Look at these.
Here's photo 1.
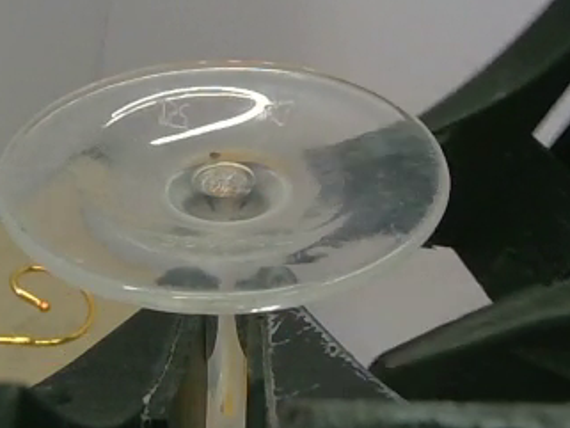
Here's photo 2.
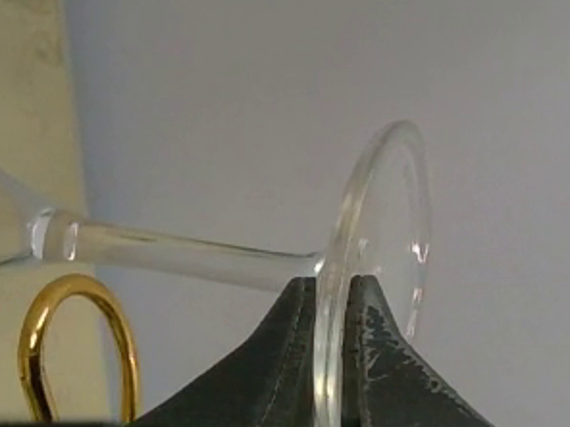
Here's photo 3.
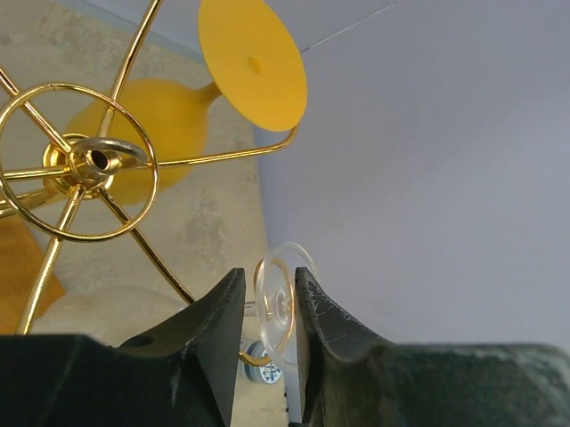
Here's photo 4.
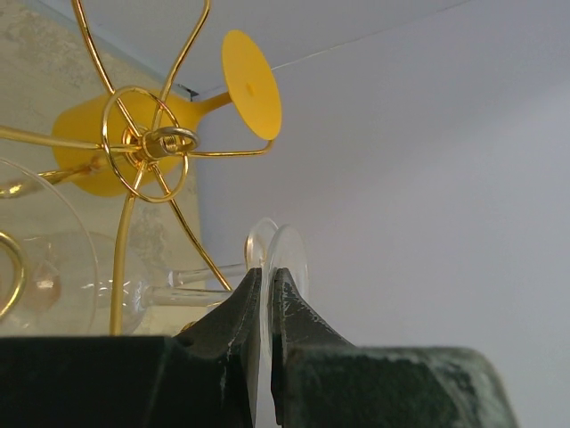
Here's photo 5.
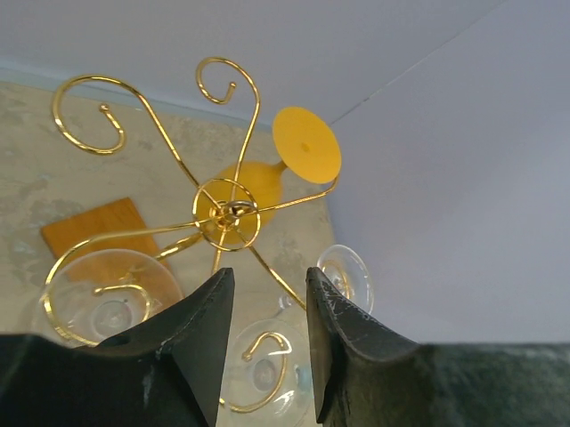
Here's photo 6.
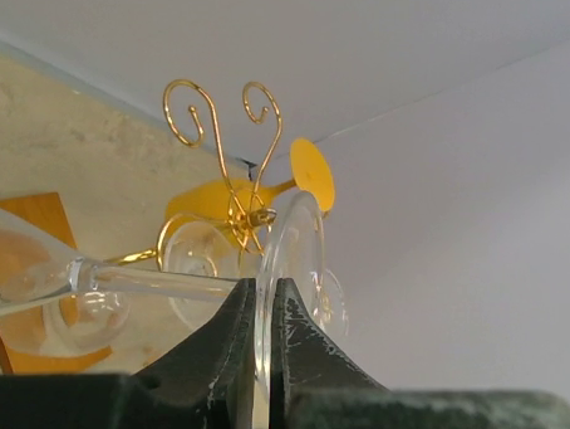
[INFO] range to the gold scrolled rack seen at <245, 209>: 404 mm
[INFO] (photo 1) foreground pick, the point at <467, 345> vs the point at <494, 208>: the point at <467, 345>
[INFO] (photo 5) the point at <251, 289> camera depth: 621 mm
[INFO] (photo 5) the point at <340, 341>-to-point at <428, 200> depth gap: 604 mm
